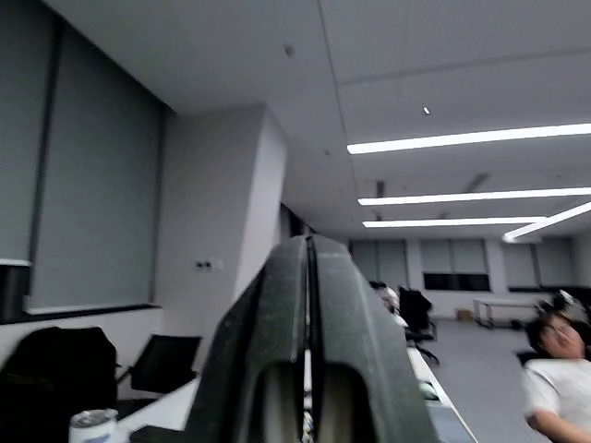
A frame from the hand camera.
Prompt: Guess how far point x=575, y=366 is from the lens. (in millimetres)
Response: about 1194mm

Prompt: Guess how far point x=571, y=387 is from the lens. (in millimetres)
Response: about 1124mm

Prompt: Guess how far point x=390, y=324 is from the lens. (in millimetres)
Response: about 61mm

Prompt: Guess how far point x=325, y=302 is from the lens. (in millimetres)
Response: about 63mm

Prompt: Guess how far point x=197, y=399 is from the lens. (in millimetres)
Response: about 53mm

